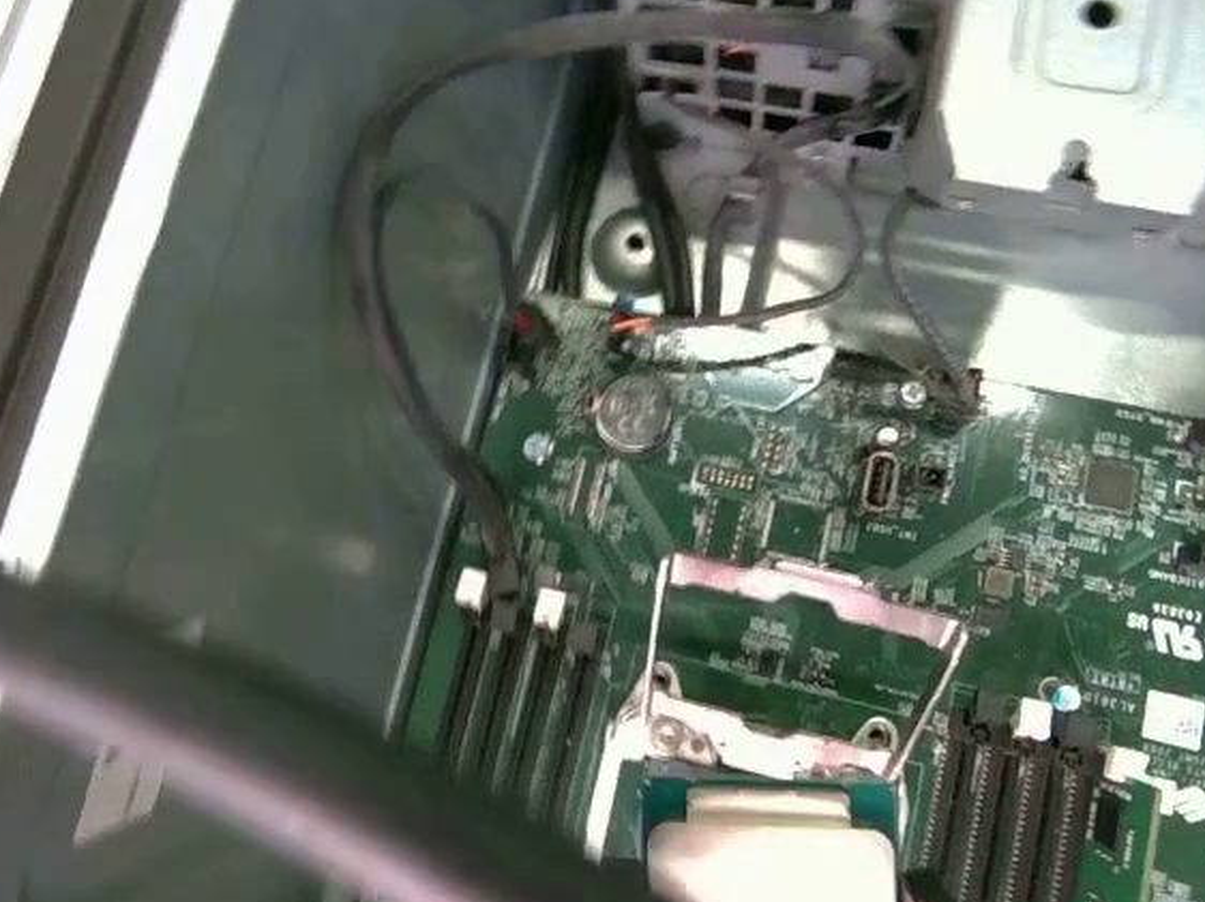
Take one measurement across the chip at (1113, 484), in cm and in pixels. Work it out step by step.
Actual size ≈ 1.3 cm
Endpoints: (1085, 479), (1138, 490)
Size in pixels = sqrt((1138 - 1085)^2 + (490 - 479)^2) = 54 px
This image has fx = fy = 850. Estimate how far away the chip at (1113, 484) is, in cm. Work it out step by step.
Distance = focal length * actual size / size in pixels = 850 * 1.3 / 54 = 20.5 cm
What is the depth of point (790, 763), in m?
0.204
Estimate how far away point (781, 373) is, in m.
0.228
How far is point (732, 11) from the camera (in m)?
0.154
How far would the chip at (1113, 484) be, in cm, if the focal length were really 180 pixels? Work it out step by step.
Distance = focal length * actual size / size in pixels = 180 * 1.3 / 54 = 4.3 cm
